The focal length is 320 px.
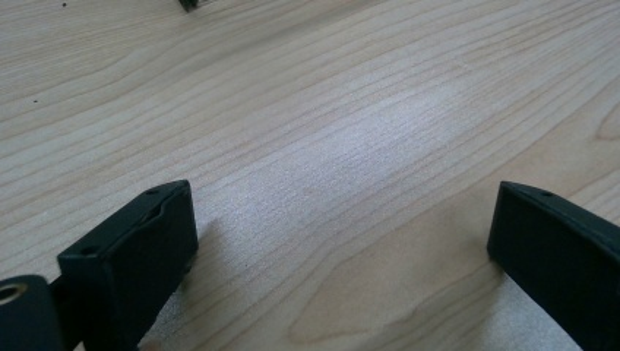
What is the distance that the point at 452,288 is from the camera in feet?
0.305

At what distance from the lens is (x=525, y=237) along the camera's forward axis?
7.5 cm

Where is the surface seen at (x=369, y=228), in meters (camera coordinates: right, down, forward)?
(0.019, 0.017, 0.101)

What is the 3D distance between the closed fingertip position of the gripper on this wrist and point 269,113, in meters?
0.041

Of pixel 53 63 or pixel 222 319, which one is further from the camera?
pixel 53 63

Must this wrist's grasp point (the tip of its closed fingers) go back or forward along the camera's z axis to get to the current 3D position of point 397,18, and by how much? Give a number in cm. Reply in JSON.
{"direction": "forward", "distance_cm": 3.3}

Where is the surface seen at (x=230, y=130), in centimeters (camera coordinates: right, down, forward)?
(-3.0, -1.7, 11.8)

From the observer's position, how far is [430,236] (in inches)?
3.94

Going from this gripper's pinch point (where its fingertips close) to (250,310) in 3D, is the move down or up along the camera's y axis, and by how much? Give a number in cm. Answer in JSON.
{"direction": "down", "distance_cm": 3.1}

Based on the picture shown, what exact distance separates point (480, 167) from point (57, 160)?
150 millimetres

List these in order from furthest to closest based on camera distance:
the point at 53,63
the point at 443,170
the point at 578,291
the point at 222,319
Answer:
the point at 53,63
the point at 443,170
the point at 222,319
the point at 578,291

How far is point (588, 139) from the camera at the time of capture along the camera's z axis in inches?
4.59

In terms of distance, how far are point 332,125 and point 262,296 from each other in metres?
0.064

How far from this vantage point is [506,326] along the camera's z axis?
8.8cm

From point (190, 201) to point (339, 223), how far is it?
4.6 centimetres

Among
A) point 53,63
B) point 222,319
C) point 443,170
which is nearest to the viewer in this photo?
point 222,319

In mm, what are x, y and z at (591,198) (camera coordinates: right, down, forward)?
(95, 7, 106)

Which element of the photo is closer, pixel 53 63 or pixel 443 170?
pixel 443 170

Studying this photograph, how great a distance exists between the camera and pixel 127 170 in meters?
0.110

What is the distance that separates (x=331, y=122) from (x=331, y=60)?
1.25 inches

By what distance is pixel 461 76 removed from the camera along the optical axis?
130 mm

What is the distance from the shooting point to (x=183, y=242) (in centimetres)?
8.0

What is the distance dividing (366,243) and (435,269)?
22 mm

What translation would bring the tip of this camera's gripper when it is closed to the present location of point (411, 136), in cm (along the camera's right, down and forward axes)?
(2.8, -2.2, 0.3)

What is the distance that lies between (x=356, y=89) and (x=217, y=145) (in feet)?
0.191

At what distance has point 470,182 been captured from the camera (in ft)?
0.357

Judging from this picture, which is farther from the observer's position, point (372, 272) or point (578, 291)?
point (372, 272)
